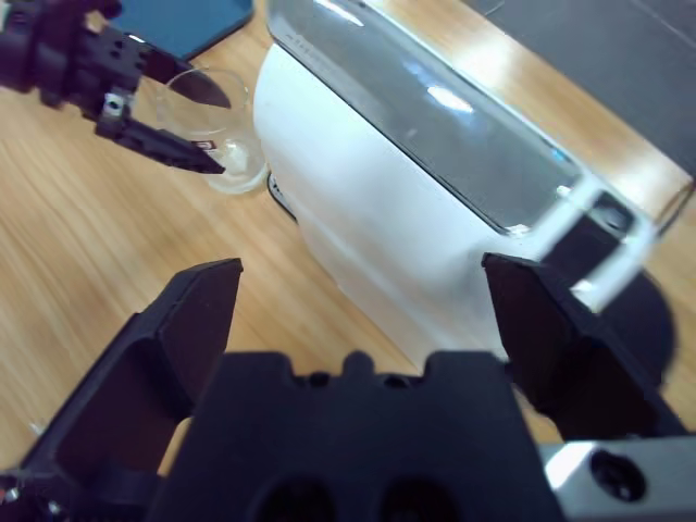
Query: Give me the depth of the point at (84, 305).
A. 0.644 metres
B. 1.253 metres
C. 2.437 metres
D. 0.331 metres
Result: D
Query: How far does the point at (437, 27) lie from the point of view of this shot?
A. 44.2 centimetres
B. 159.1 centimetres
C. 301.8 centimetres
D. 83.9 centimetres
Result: A
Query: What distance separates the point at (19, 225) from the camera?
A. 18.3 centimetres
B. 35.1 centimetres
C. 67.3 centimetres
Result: B
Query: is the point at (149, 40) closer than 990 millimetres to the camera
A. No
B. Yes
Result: B
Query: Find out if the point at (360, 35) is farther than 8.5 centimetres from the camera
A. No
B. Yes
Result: B
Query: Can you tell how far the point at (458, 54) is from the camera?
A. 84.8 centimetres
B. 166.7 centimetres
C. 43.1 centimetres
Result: C
